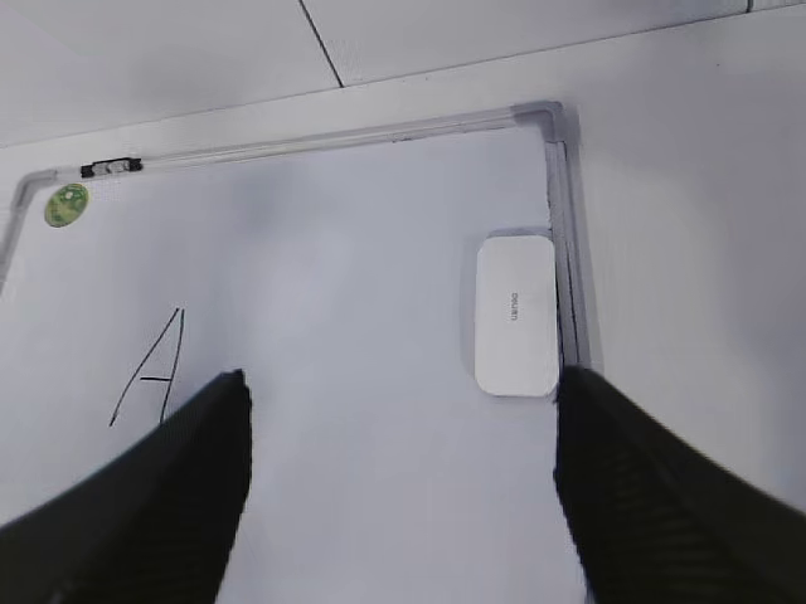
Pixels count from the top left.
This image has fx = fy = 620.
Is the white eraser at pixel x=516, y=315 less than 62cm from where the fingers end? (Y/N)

Y.

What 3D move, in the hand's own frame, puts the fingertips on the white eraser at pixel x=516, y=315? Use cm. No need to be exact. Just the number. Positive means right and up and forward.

(10, -15, 32)

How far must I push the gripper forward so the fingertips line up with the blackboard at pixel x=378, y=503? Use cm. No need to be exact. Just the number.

26

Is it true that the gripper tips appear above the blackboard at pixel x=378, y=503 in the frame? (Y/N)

Y.

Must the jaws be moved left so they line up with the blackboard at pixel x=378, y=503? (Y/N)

Y.

